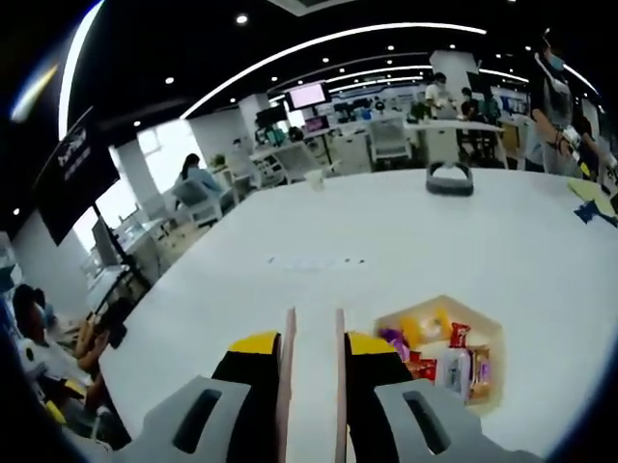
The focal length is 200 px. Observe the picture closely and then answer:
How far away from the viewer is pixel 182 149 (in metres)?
4.123

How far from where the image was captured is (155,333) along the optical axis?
388 millimetres

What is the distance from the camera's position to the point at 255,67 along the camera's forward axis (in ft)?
9.915

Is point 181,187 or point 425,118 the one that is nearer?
point 181,187

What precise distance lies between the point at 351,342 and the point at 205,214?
86.17 inches

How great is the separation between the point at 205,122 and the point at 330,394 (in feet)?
20.864

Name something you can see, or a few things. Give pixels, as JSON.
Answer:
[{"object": "tray", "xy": [487, 332]}]

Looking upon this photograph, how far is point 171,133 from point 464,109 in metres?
6.349

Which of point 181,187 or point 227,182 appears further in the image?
point 227,182

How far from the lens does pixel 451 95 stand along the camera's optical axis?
2.312 metres

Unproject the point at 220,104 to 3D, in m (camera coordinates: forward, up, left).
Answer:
(4.791, 4.094, 2.765)

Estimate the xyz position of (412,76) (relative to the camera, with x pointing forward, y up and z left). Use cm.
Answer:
(393.4, 466.4, -289.4)

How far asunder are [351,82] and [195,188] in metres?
5.570

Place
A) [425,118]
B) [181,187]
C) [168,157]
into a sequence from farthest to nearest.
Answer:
[168,157] → [425,118] → [181,187]

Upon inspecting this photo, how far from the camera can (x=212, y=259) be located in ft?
2.048

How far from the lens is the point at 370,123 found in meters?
2.170

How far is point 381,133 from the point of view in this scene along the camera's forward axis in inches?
86.45

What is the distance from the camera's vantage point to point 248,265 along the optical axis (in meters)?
0.538
